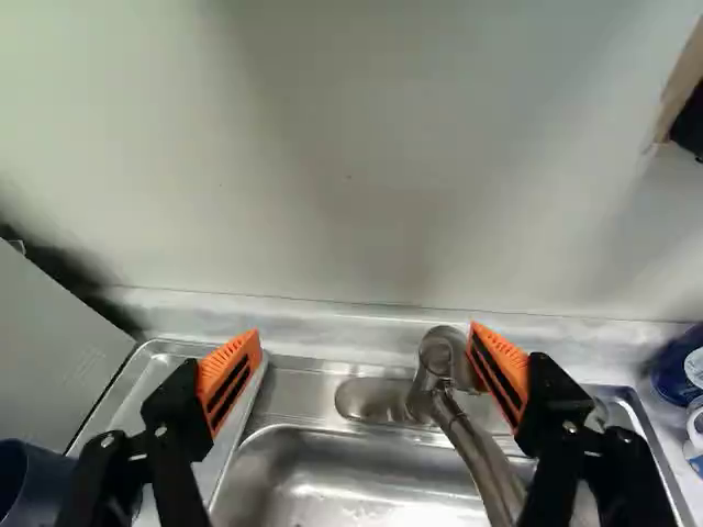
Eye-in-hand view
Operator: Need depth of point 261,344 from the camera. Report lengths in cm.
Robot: 45.5
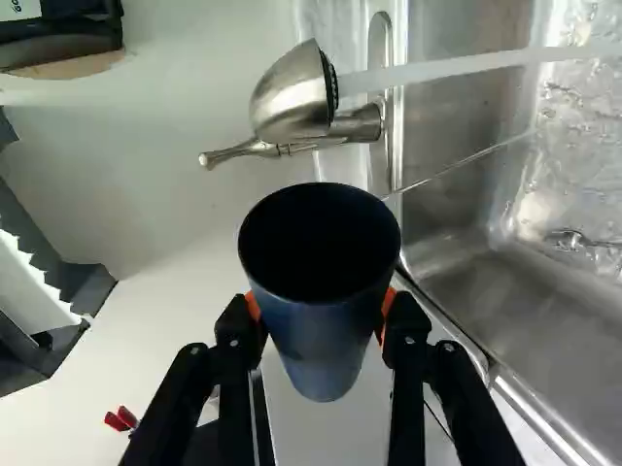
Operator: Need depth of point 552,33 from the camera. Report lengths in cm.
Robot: 28.4
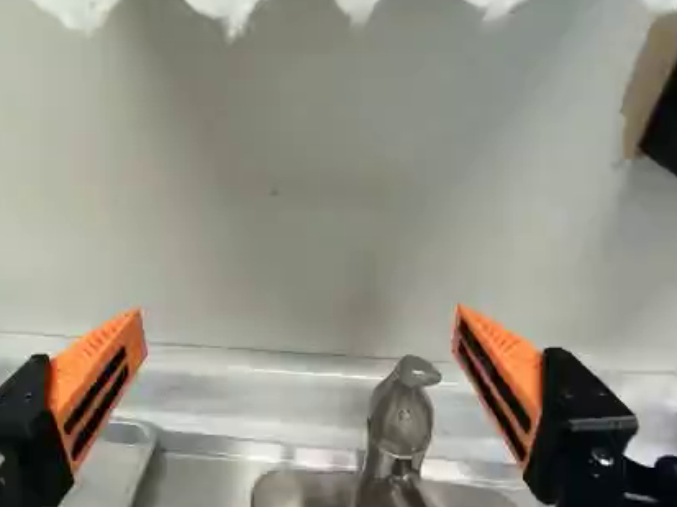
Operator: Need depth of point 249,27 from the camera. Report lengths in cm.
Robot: 22.4
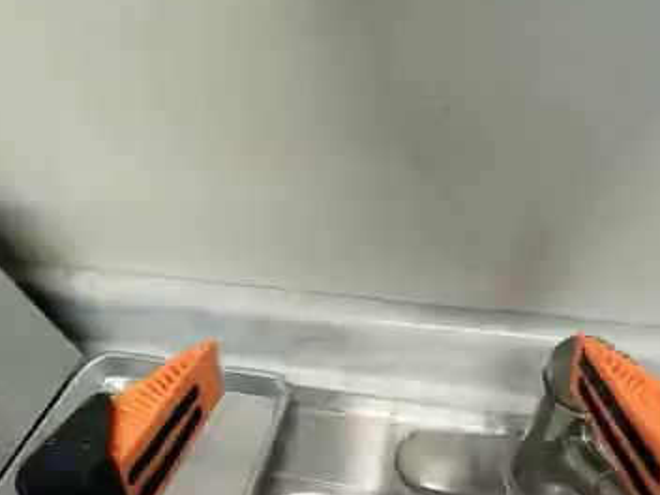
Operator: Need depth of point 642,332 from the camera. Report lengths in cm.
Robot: 36.6
